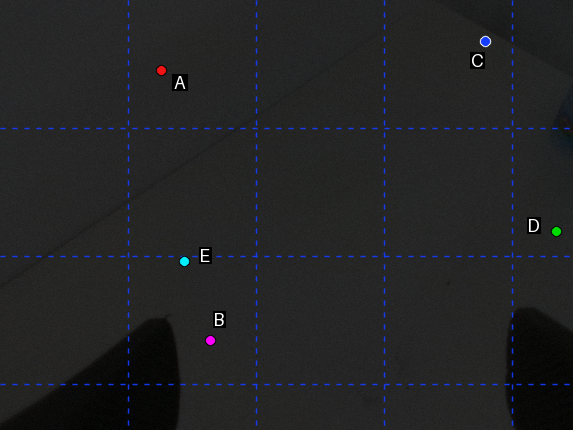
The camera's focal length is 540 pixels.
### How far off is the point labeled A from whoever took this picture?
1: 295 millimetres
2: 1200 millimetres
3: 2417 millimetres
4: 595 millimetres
4: 595 millimetres

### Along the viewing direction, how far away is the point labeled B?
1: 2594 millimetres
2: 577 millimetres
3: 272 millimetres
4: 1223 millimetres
2: 577 millimetres

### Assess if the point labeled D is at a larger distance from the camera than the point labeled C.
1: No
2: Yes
1: No

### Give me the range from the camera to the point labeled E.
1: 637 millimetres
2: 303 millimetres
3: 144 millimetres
1: 637 millimetres

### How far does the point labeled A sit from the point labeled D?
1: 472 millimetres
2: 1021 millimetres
1: 472 millimetres

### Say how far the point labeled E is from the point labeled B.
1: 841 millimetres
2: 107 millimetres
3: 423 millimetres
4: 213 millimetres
2: 107 millimetres

